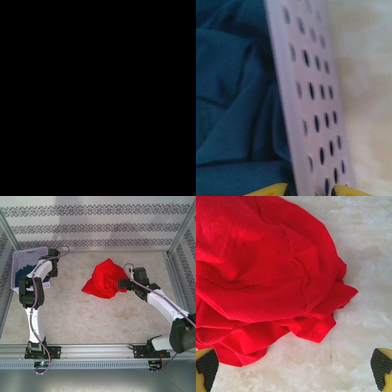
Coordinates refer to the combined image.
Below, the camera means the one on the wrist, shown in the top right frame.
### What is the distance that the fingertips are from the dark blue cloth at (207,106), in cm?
11.0 cm.

